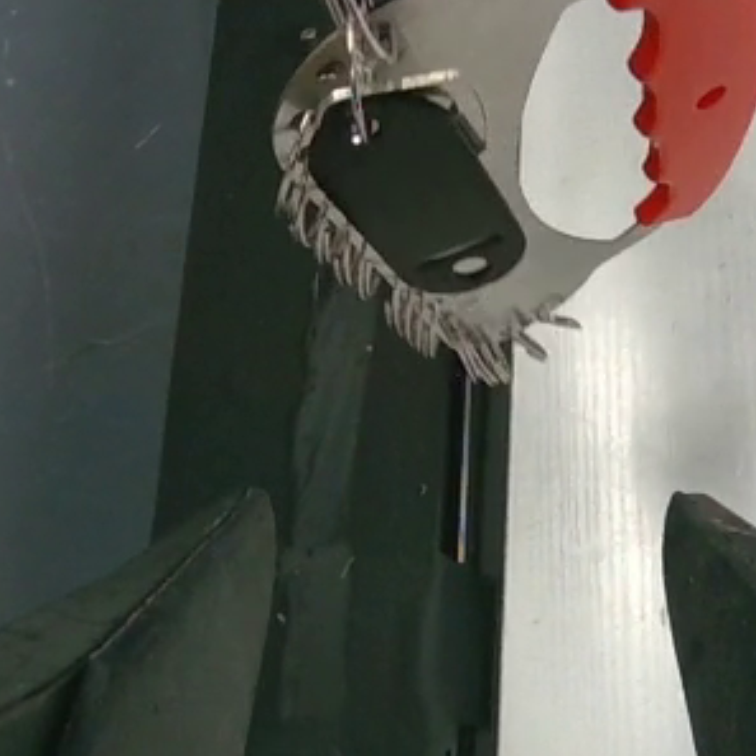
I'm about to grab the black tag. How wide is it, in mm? 21 millimeters
